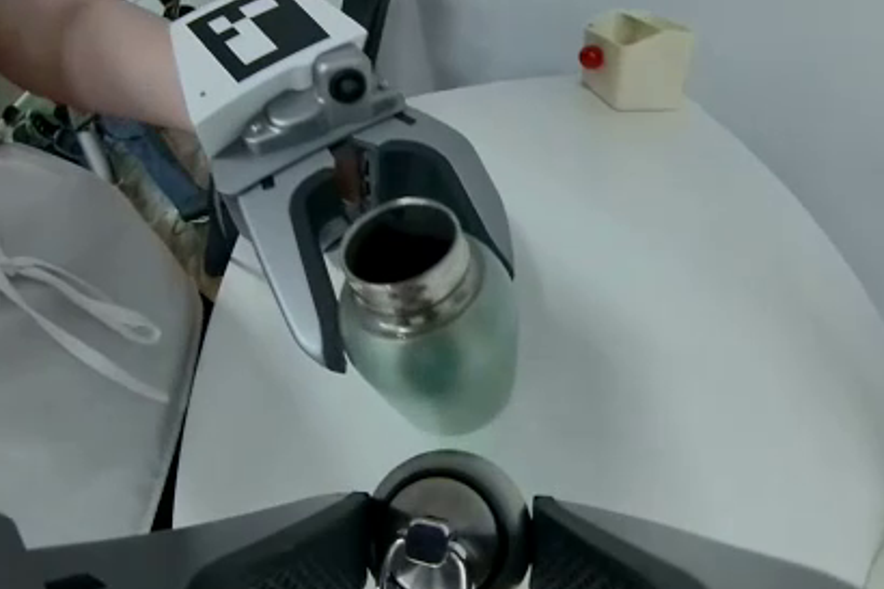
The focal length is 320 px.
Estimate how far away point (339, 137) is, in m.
0.138
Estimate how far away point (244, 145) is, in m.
0.127
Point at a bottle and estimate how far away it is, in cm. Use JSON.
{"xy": [425, 311], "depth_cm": 10.1}
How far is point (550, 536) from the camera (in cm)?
7.9
